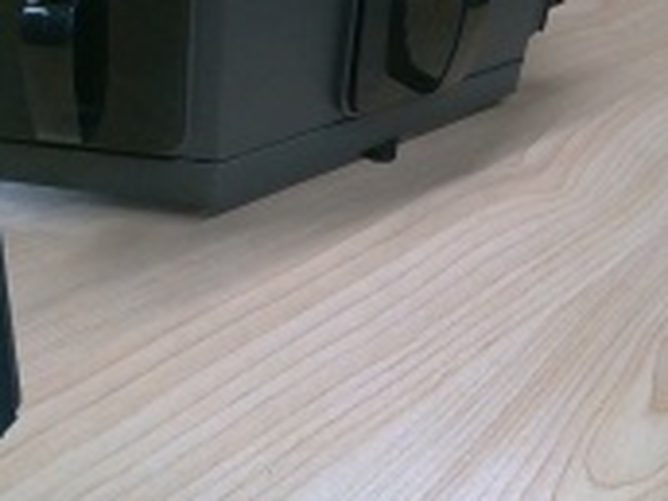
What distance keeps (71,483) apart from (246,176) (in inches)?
7.39

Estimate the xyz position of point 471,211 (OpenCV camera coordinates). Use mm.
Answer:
(69, -20, 422)

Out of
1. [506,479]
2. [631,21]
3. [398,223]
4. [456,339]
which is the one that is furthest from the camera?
[631,21]

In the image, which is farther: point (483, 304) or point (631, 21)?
point (631, 21)

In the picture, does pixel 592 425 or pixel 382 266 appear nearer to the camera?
pixel 592 425

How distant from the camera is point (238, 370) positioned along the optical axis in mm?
302

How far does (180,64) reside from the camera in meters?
0.358

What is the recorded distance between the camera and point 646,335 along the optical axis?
35.0 cm

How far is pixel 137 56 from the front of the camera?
35.6cm

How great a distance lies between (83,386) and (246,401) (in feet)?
0.181

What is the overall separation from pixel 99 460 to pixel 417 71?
0.268 m

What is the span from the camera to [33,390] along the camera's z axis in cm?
28.8

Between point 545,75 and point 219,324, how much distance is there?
37.9cm

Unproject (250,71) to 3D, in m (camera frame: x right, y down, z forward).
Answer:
(-0.037, -0.080, 0.374)

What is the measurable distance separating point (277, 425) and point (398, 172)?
0.658 ft

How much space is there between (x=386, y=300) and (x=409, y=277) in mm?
22

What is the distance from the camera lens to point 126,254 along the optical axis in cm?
35.4

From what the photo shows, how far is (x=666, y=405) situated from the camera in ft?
1.031

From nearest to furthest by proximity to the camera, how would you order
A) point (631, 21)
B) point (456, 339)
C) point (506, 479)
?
point (506, 479) → point (456, 339) → point (631, 21)

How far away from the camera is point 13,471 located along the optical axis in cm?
25.4

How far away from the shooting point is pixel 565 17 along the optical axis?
742 millimetres

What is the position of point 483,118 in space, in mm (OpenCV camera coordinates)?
(94, -83, 528)

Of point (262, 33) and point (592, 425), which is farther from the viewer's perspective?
point (262, 33)
